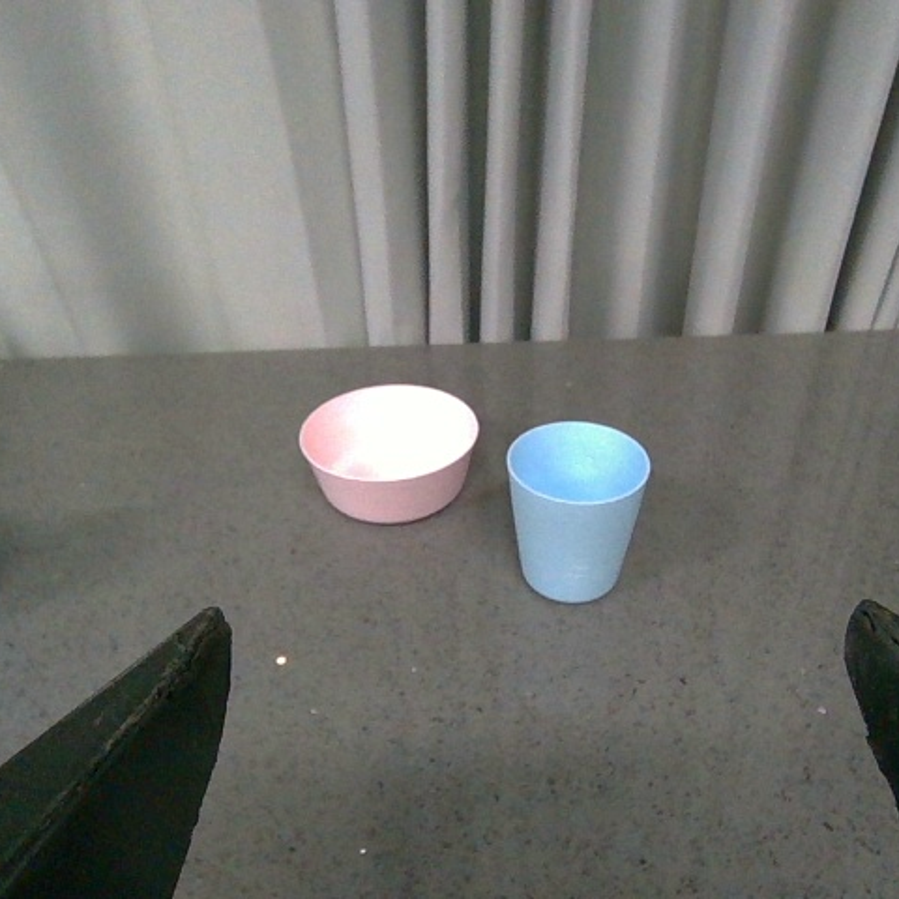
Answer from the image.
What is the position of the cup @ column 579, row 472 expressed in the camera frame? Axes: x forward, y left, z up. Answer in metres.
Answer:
(0.448, -0.063, -0.009)
